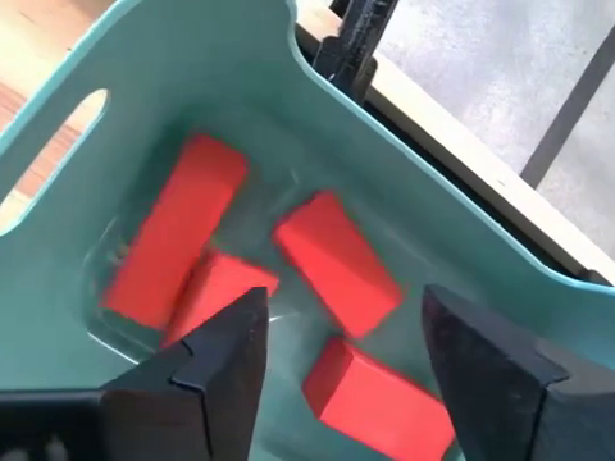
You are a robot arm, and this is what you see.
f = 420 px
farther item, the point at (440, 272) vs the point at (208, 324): point at (440, 272)
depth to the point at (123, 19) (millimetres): 97
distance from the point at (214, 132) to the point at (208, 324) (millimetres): 114
